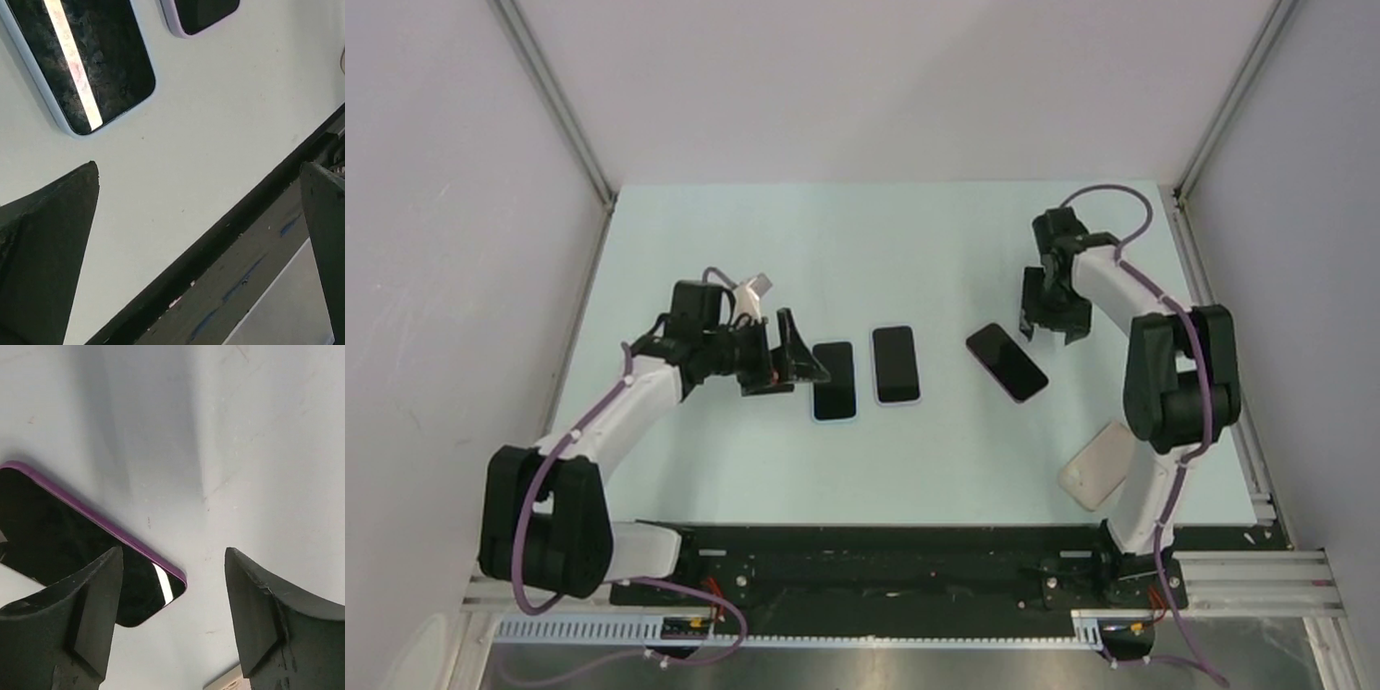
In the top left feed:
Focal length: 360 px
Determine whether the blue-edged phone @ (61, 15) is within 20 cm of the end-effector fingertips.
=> yes
